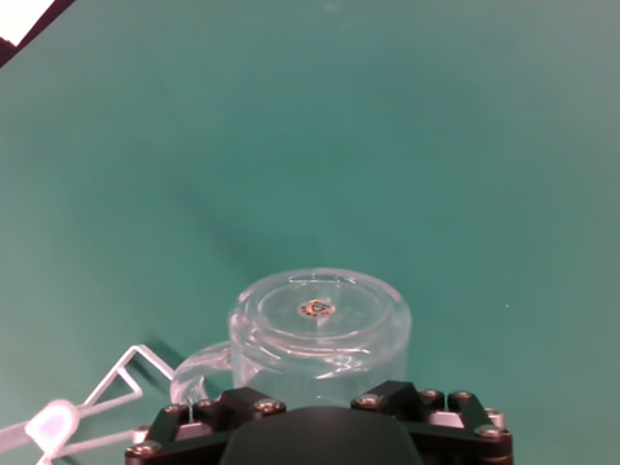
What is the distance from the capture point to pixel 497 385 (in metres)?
0.416

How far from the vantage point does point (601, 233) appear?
422mm

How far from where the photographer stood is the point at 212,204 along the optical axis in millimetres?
456

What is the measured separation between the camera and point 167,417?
0.147 m

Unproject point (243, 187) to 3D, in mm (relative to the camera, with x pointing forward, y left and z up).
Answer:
(455, 52, 35)

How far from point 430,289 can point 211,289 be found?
0.545ft

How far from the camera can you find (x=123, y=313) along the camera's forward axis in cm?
45.2

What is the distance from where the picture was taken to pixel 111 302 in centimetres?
45.4

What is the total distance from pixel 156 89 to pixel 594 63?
0.339 m

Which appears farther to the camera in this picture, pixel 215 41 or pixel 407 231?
pixel 215 41

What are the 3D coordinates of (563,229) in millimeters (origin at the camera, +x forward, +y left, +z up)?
(425, -186, 2)

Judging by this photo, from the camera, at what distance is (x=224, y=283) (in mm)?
447

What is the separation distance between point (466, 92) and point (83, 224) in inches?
12.41

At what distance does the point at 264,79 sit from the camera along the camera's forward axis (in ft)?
1.524

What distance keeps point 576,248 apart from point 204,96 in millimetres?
306

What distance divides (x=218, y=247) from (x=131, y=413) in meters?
0.141

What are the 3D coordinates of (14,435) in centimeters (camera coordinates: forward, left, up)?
(44.7, 22.4, -15.4)

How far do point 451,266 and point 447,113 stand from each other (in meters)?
0.118

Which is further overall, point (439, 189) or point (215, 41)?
point (215, 41)

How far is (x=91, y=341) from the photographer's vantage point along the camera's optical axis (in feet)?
1.483

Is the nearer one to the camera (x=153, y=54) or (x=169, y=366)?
(x=169, y=366)
